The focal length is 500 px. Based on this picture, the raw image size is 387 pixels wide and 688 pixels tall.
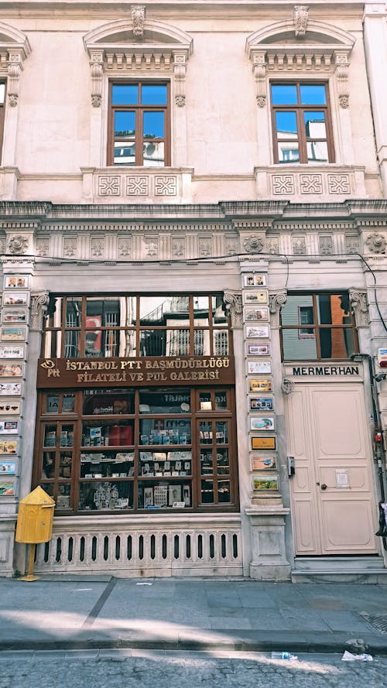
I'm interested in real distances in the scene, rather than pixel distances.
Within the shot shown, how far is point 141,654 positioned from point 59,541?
140 inches

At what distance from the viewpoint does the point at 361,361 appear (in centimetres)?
948

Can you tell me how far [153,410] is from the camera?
9.36m

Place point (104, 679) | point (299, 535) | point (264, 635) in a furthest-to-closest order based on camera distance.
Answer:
point (299, 535) → point (264, 635) → point (104, 679)

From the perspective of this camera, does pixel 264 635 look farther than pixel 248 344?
No

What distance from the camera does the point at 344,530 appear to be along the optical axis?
8.88 m

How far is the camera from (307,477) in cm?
907

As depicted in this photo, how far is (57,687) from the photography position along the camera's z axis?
484 centimetres

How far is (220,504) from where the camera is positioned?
29.4 ft

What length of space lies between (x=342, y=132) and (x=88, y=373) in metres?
7.24

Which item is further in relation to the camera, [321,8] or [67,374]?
[321,8]

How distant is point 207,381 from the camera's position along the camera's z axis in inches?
366

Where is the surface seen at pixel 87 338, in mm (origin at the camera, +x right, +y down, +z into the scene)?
(-2051, -104, 9609)

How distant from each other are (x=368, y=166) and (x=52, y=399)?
7.96 m

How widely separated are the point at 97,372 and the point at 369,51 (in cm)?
899

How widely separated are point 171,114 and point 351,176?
3.99 metres

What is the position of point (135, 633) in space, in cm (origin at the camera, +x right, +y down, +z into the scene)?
(-69, 343, 591)

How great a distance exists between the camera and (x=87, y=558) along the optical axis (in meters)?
8.62

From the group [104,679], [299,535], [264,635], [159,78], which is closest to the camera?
[104,679]

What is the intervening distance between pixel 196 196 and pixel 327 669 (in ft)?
27.0

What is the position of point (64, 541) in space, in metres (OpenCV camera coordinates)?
(-2.24, 3.43, 8.67)

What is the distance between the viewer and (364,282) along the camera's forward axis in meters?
9.73

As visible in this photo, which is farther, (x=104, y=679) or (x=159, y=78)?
(x=159, y=78)
